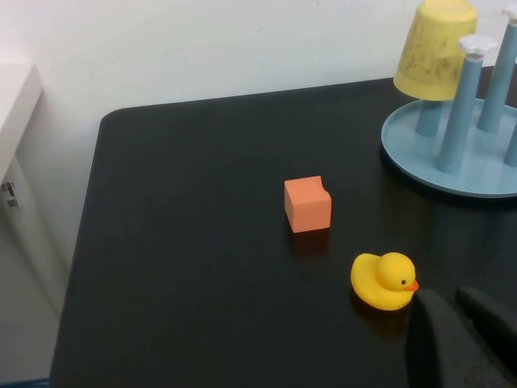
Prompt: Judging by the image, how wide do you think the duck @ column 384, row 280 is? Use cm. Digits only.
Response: 5.1

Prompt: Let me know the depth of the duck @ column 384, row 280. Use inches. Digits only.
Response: 15.3

